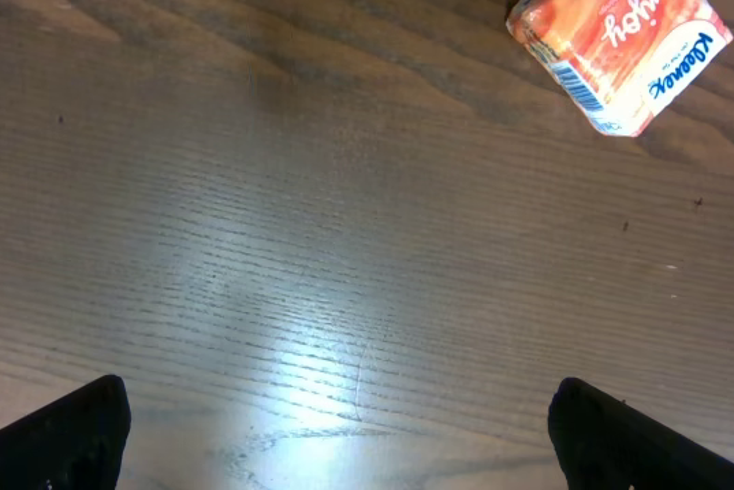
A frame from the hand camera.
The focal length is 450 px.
Give the two-axis move, ignoring depth, that centers the gripper on the orange packet at (623, 49). I need it in cm. Leave out the unit. Count right and up as positive.
Answer: (+11.6, +6.5)
